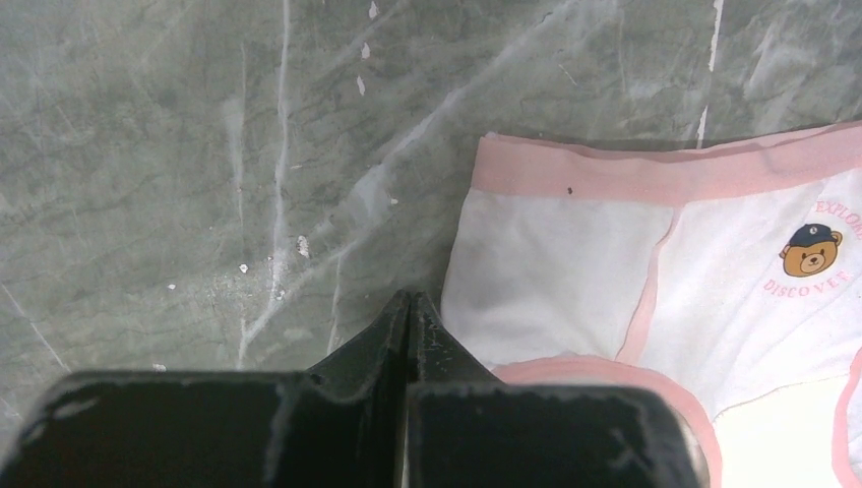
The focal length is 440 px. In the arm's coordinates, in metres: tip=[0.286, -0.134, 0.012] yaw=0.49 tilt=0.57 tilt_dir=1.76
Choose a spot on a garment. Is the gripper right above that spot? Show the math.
Garment: at (657, 268)
Spot straight below the gripper: (411, 296)
Gap right in the image ≈ 0.089 m
Gap up in the image ≈ 0.006 m
Image right, in the arm's axes = (cos(yaw), sin(yaw)) = (cos(0.49), sin(0.49)) = (0.882, 0.471)
Image up, in the arm's axes = (-sin(yaw), cos(yaw)) = (-0.471, 0.882)
Move = gap right × image right + gap up × image up = 0.089 × (0.882, 0.471) + 0.006 × (-0.471, 0.882) = (0.076, 0.047) m
Target = tip + move = (0.286, -0.134) + (0.076, 0.047) = (0.362, -0.087) m
Length of the move = √(0.076² + 0.047²) = 0.089 m
Lined up (within 0.02 m)? 0.089 ≥ 0.02, so no
